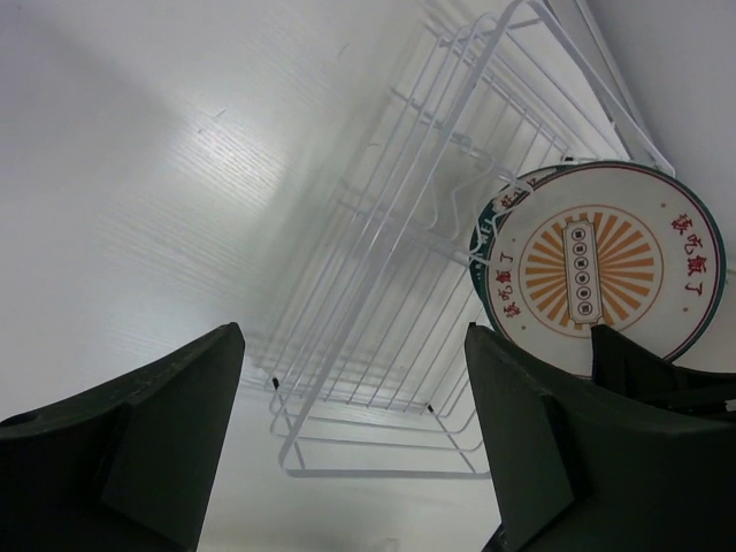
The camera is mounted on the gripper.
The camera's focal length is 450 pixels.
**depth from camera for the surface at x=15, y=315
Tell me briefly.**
Approximately 0.319 m.

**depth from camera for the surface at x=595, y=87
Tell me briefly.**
Approximately 0.525 m.

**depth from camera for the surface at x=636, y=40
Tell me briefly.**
Approximately 0.512 m.

